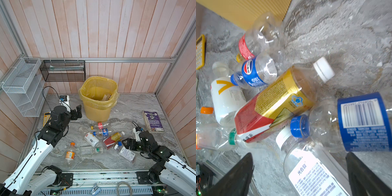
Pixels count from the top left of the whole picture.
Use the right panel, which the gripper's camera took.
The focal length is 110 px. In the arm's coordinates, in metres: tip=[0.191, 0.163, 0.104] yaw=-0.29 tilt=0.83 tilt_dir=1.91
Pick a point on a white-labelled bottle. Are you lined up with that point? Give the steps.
White-labelled bottle: at (307, 171)
Spot straight below the gripper: (329, 139)
Gap right in the image ≈ -0.031 m
Gap up in the image ≈ -0.044 m
Image right, in the arm's axes = (cos(yaw), sin(yaw)) = (cos(-0.29), sin(-0.29)) = (0.958, -0.286)
Image up, in the arm's axes = (-sin(yaw), cos(yaw)) = (0.286, 0.958)
Move = gap right * image right + gap up * image up = -0.031 * (0.958, -0.286) + (-0.044) * (0.286, 0.958) = (-0.042, -0.033) m
Target = tip + move = (0.191, 0.163) + (-0.042, -0.033) = (0.149, 0.130) m
Distance to move = sqrt((-0.042)^2 + (-0.033)^2) = 0.053 m
Lined up (within 0.02 m)? 0.053 >= 0.02, so no
